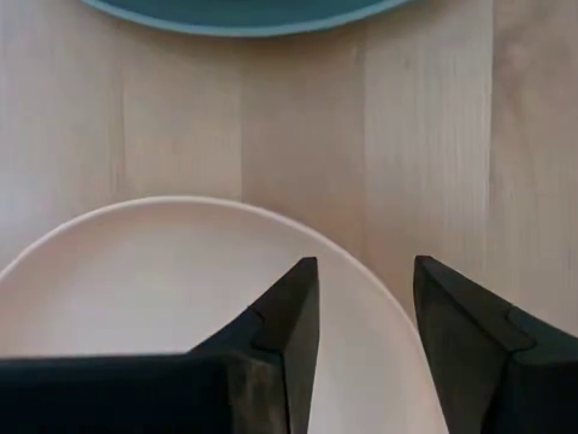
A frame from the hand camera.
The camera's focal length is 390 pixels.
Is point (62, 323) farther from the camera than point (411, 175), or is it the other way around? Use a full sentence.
Comparing how far point (62, 323) and point (411, 175) are from the camera, the farther is point (62, 323).
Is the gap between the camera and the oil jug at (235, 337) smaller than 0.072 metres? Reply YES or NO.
This image doesn't seem to have an oil jug in it.
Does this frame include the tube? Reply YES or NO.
NO.
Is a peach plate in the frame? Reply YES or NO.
YES.
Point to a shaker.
I can't find the shaker in this picture.
